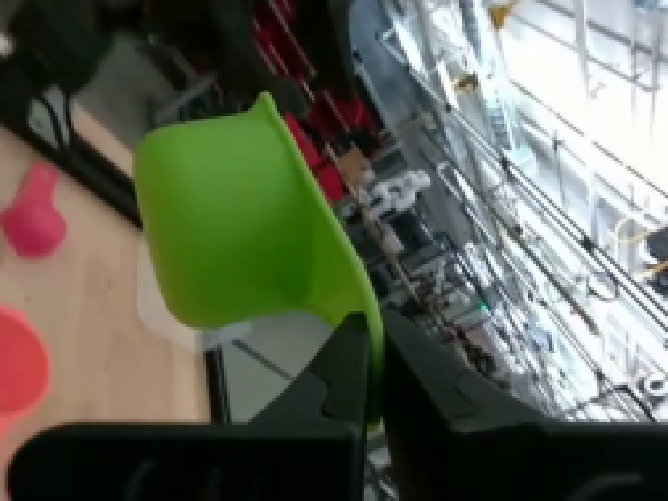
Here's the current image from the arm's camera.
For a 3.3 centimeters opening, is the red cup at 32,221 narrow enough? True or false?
false
